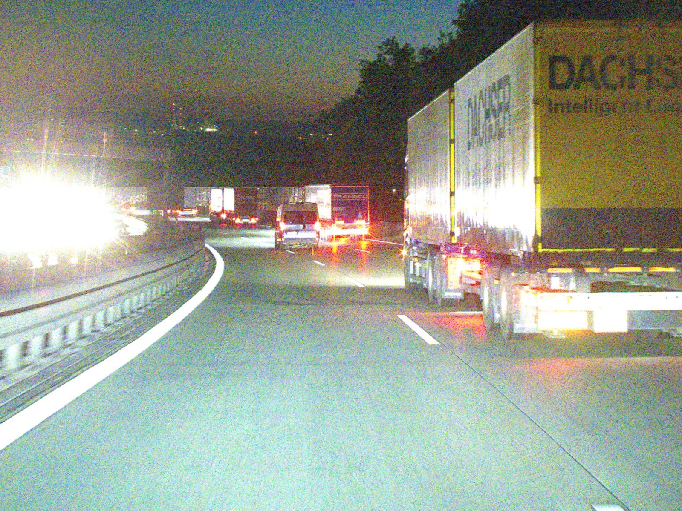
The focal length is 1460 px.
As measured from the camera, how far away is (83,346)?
18745 mm

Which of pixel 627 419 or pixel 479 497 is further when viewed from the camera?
pixel 627 419

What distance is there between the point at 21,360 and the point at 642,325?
22.3 feet

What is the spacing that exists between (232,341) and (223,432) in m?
9.23

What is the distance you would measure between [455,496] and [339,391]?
5510 millimetres

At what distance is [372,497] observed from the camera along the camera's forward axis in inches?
330

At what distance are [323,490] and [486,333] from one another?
1307cm

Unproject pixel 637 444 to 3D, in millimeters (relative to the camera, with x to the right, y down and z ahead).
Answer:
(2109, 1339, 10410)

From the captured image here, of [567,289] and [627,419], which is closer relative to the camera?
[627,419]

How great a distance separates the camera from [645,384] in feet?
47.2

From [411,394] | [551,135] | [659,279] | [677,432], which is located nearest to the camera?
[677,432]

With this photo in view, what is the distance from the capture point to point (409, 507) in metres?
8.08

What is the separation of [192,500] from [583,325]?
344 inches

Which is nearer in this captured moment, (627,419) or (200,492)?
(200,492)

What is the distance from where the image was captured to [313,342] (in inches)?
784

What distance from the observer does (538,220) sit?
1763 cm

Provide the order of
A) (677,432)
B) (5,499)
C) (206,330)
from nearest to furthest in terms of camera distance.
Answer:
(5,499) < (677,432) < (206,330)

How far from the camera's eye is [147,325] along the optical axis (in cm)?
2329

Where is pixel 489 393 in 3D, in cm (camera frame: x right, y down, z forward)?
(138, 127, 1357)

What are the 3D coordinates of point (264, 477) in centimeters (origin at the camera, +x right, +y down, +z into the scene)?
(-48, 139, 916)

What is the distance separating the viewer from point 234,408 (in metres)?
12.6

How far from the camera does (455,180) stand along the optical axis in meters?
26.5

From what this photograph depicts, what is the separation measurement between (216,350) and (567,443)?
28.5 feet
